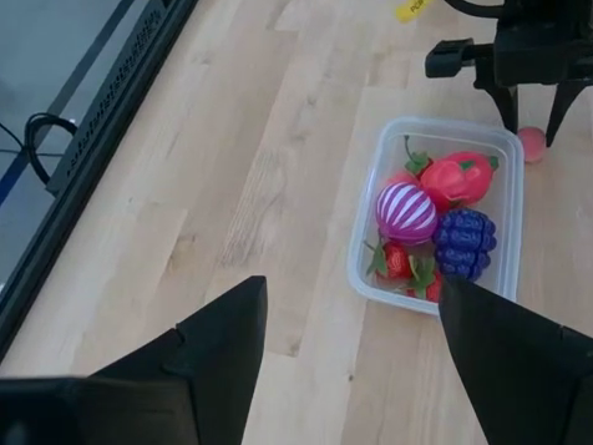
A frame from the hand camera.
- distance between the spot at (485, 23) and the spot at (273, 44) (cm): 25.9
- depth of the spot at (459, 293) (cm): 9.2
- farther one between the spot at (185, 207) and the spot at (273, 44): spot at (273, 44)
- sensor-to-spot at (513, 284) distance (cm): 27.9
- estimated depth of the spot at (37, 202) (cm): 153.5
